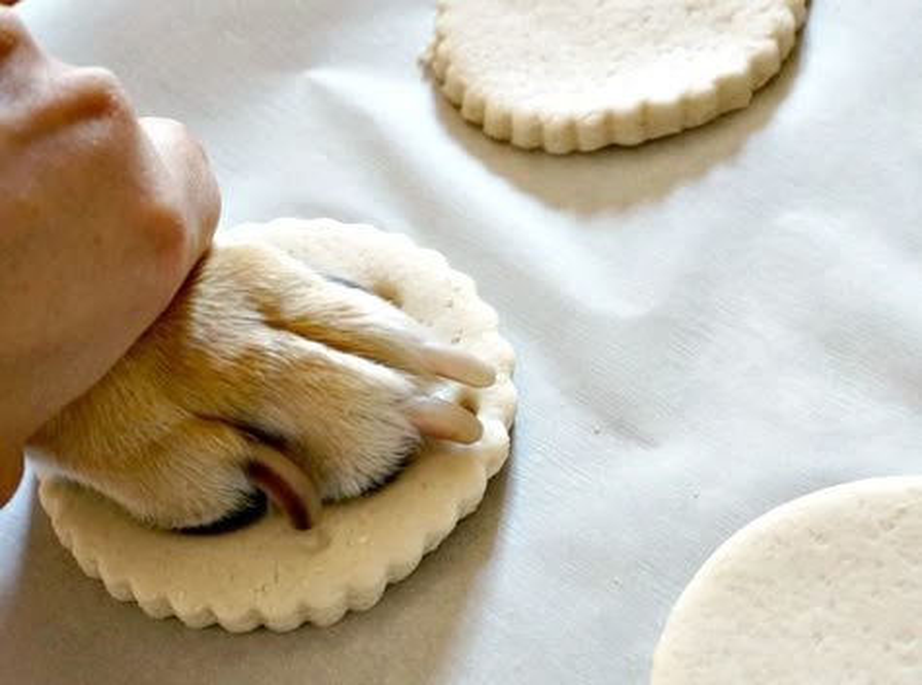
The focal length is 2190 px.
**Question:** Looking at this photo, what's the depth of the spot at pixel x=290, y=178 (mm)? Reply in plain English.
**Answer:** Close to 476 mm.

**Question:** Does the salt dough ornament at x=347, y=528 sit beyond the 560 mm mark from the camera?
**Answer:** no

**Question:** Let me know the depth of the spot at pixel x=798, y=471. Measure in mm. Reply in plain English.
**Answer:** Roughly 401 mm.

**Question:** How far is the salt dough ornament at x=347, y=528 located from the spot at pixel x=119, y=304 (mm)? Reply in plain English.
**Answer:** Close to 58 mm.

